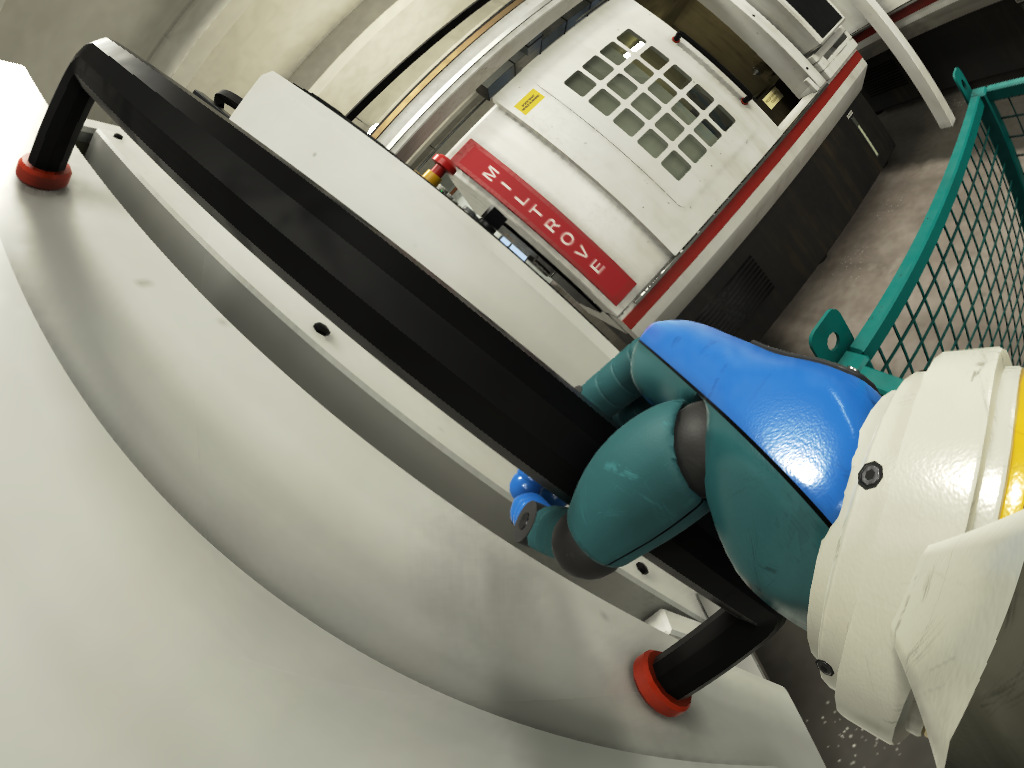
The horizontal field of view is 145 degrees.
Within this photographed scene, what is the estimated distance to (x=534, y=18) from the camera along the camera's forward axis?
1.15 meters

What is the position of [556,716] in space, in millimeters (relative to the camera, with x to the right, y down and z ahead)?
(16, 122, 112)

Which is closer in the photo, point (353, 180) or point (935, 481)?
point (935, 481)

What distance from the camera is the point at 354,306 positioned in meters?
0.10

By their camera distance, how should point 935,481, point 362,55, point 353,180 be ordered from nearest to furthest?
point 935,481 < point 353,180 < point 362,55

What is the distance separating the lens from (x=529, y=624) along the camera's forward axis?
0.15 m

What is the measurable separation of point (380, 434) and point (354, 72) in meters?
9.87

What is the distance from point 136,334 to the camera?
0.363 feet

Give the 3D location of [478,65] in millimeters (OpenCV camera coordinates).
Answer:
(-129, -1230, 1215)

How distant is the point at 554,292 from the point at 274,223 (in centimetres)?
37.7

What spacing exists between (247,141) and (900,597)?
17.5 cm

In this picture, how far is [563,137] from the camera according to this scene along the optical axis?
1.51 m

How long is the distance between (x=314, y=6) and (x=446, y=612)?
8276 mm

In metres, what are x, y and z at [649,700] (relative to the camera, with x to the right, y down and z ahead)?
(0.066, 0.151, 0.143)

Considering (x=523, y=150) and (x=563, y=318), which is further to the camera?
(x=523, y=150)

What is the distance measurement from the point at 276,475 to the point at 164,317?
0.309 feet

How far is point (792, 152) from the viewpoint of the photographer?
4.847 feet

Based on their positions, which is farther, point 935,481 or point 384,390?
point 384,390

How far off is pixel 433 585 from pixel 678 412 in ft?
0.36

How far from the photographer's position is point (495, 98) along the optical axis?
1.48m

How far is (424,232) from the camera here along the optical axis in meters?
0.42

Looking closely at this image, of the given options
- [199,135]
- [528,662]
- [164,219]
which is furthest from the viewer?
[164,219]

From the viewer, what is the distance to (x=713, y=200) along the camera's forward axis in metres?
1.54
